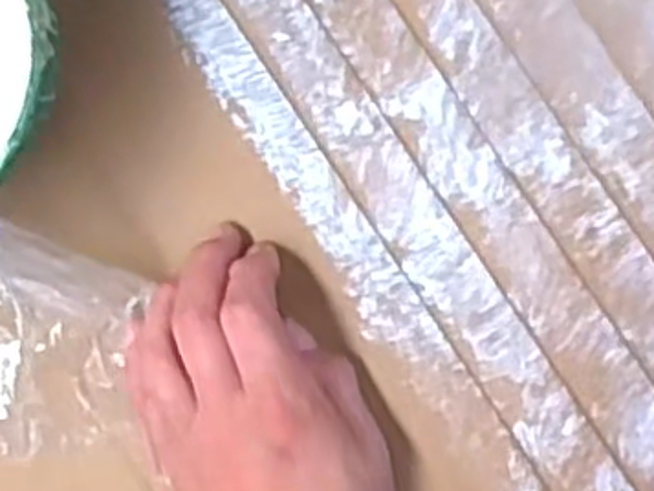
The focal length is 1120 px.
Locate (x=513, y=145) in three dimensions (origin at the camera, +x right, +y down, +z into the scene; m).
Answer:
(0.070, -0.037, 0.430)

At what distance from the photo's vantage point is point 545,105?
0.430 metres

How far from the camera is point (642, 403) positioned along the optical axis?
0.424 meters

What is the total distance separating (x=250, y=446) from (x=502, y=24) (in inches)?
7.19

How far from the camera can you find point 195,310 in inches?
16.06

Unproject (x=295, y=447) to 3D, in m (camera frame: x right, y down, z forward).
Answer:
(-0.011, 0.072, 0.397)

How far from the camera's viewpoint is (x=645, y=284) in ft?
1.391

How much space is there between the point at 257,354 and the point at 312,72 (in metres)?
0.113

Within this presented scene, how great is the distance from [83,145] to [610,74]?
207 mm

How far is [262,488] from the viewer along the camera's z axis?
1.318ft

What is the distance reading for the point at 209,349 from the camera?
406mm

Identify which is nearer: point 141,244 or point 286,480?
point 286,480

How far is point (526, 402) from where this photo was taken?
429 mm

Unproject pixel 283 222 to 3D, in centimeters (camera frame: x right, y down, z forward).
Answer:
(-1.8, -0.9, 45.2)

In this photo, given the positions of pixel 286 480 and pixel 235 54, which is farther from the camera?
pixel 235 54

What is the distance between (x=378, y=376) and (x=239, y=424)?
0.062 m

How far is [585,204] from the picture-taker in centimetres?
42.7

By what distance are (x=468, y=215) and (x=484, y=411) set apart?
0.075m

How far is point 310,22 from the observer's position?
17.29 inches
